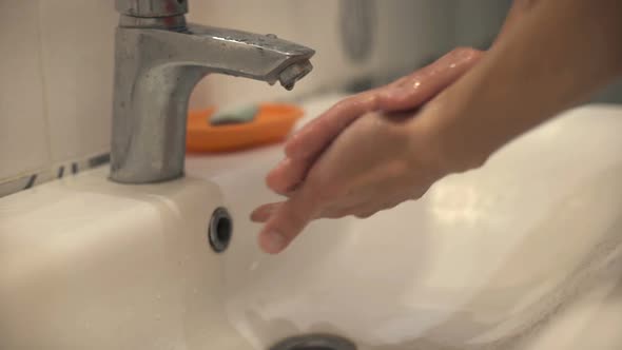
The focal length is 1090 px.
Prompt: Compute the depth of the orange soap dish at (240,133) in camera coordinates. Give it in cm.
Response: 106.9cm

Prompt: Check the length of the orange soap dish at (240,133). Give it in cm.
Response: 12.0cm

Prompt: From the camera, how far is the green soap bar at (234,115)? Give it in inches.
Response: 42.7in

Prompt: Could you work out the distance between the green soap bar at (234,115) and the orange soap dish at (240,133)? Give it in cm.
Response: 2.6cm

